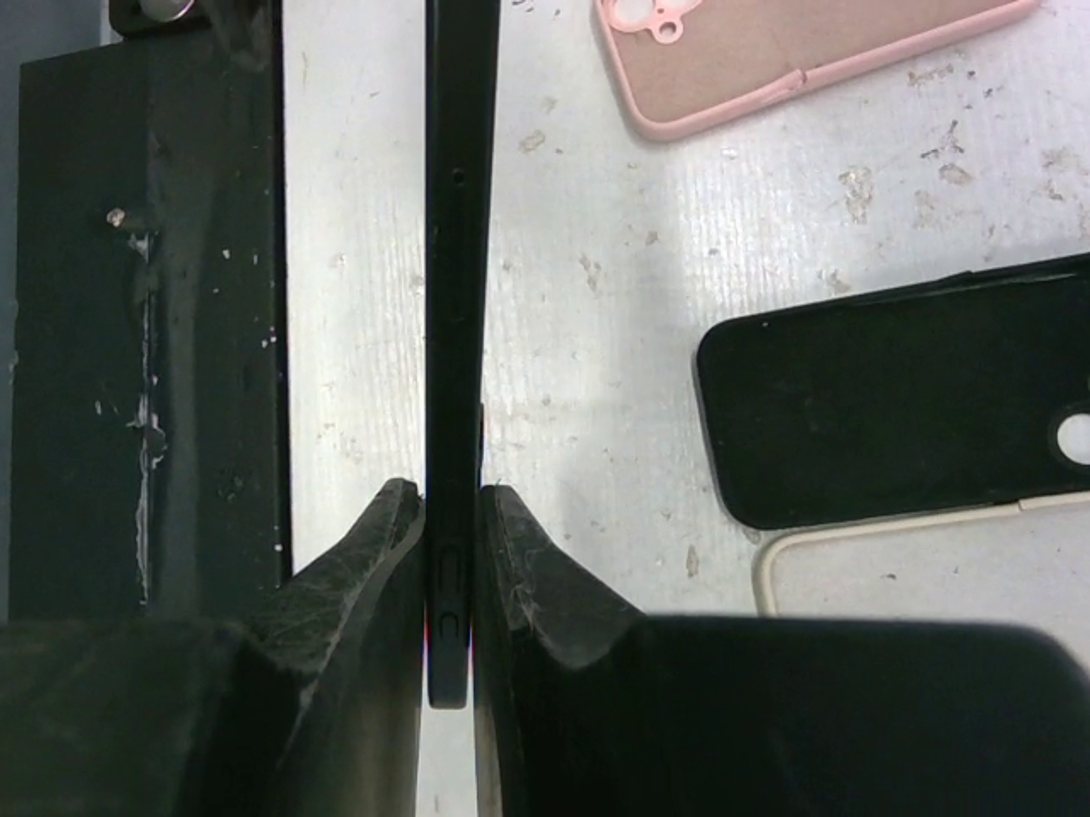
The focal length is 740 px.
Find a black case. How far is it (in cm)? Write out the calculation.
Position in the image: (886, 399)
Edge pixels: (934, 283), (970, 503)
Size in pixels = √((970 - 934)² + (503 - 283)²) = 223 px
Physical size ≈ 7.6 cm
Depth = focal length · physical size / size in pixels = 740 · 7.6 / 223 = 25.2 cm
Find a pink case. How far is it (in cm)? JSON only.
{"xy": [716, 58], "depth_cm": 28.3}
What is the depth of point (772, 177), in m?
0.275
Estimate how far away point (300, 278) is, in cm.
31.5
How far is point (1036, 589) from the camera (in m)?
0.239
